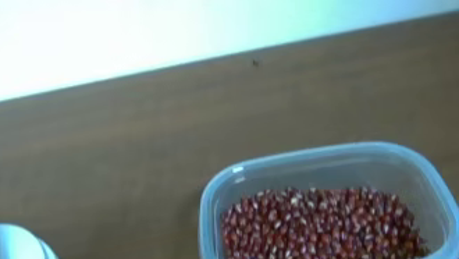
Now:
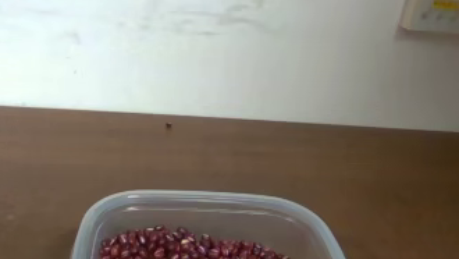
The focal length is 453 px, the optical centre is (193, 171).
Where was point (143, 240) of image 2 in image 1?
[257, 205]
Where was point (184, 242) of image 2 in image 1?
[293, 201]
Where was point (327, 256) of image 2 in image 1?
[435, 198]
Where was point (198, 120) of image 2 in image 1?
[282, 48]
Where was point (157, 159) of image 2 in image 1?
[251, 104]
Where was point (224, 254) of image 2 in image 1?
[333, 204]
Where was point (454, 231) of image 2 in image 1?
out of view
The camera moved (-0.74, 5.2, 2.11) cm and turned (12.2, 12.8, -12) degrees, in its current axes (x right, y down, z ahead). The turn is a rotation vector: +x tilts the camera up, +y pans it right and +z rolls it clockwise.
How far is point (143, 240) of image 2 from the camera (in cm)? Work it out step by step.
In image 1: (257, 205)
Lens distortion: small
With the camera's turn undone = (257, 205) rotated by (-12.2, -12.8, 12) degrees = (137, 307)
Shift in y = 307 - 240 = 67 px
Pixels from centre = 307 - 171 = 136 px
Depth = (focal length * move down - pixels from centre * move ahead) / shift = (453 * 5.2 - 136 * 2.11) / 67 = (2355.6 - 286.96) / 67 = 2068.64 / 67 = 30.9 cm
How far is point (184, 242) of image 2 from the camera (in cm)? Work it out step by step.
In image 1: (293, 201)
Lens distortion: small
With the camera's turn undone = (293, 201) rotated by (-12.2, -12.8, 12) degrees = (174, 309)
Shift in y = 309 - 242 = 67 px
Pixels from centre = 309 - 171 = 138 px
Depth = (focal length * move down - pixels from centre * move ahead) / shift = (453 * 5.2 - 138 * 2.11) / 67 = (2355.6 - 291.18) / 67 = 2064.42 / 67 = 30.8 cm
